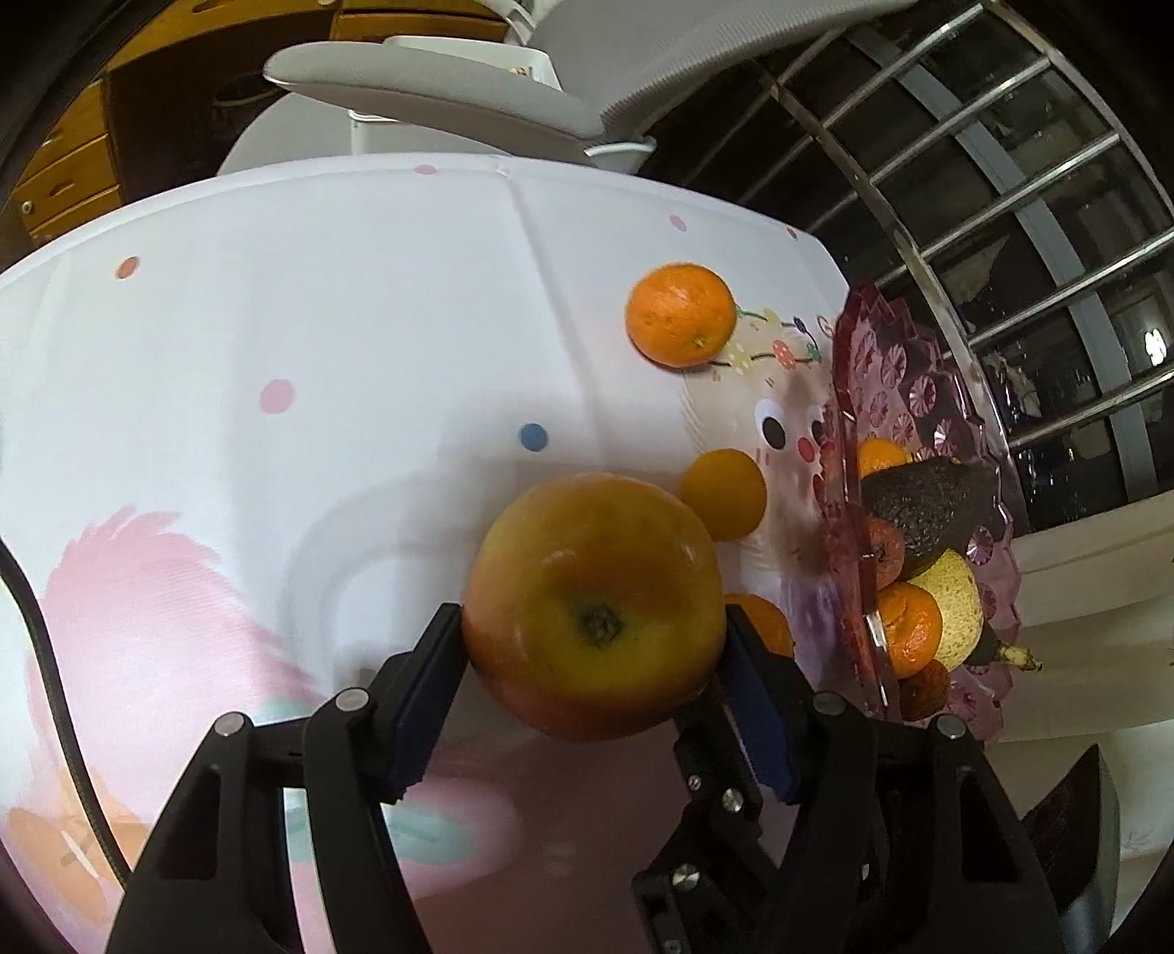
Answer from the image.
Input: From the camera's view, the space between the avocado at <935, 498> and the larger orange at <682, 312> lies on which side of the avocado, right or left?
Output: Left
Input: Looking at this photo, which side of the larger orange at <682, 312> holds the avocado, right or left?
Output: Right
